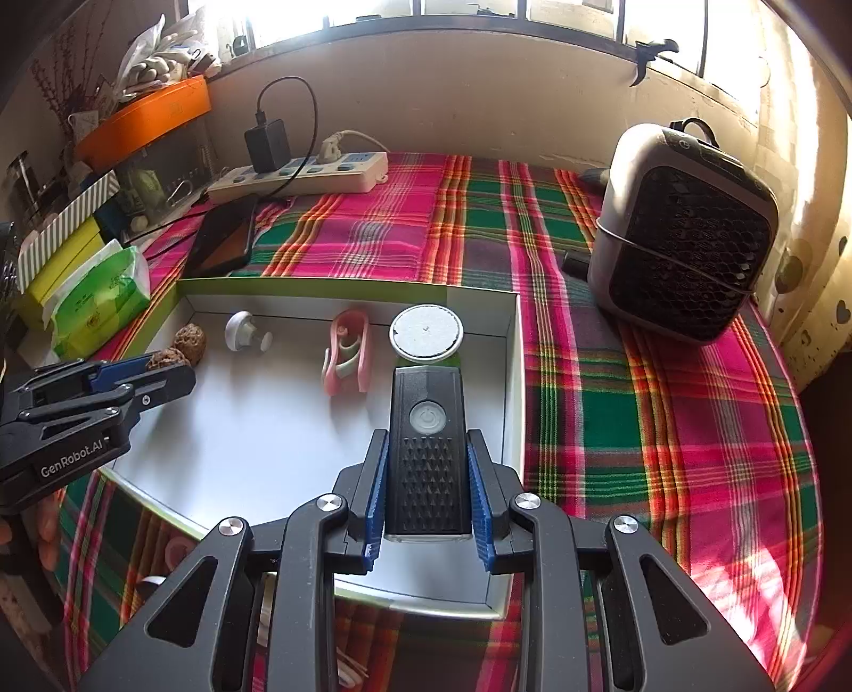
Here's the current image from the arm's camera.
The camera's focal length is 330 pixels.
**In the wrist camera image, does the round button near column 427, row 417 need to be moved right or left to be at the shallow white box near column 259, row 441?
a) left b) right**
a)

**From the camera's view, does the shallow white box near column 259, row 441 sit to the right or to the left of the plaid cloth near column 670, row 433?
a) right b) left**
b)

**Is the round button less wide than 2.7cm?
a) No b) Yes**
b)

